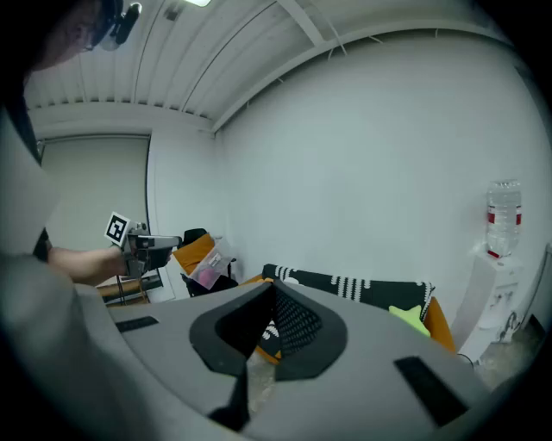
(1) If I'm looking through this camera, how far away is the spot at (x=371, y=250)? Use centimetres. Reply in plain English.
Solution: The camera sees the spot at (x=371, y=250) at a depth of 83.5 cm.
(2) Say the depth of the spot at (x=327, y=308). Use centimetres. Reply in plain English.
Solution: The estimated depth of the spot at (x=327, y=308) from the camera is 6.5 cm.
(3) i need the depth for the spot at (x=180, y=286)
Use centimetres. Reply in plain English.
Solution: The depth of the spot at (x=180, y=286) is 144.3 cm.
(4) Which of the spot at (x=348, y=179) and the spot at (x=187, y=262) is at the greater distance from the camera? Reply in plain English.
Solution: Of the spot at (x=348, y=179) and the spot at (x=187, y=262), the more distant from the viewpoint is the spot at (x=187, y=262).
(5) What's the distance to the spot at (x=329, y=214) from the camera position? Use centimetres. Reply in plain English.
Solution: The distance from the camera to the spot at (x=329, y=214) is 103.5 cm.
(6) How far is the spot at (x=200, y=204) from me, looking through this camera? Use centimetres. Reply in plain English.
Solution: Looking through the camera, the spot at (x=200, y=204) is about 180.2 cm away.
